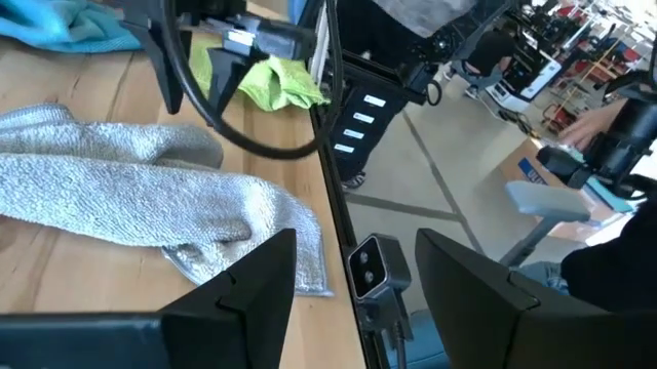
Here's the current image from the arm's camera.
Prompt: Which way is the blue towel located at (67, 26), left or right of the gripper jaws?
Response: left

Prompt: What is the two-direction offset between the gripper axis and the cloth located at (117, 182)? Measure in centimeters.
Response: left 16.1 cm, down 2.1 cm

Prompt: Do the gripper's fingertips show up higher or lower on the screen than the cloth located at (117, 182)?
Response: lower

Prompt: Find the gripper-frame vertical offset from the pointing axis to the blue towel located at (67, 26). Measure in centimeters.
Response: up 9.5 cm

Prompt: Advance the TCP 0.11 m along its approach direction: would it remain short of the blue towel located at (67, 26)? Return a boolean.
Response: true

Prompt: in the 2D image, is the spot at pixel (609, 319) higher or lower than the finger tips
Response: lower

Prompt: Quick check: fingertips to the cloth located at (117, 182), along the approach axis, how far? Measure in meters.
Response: 0.122 m

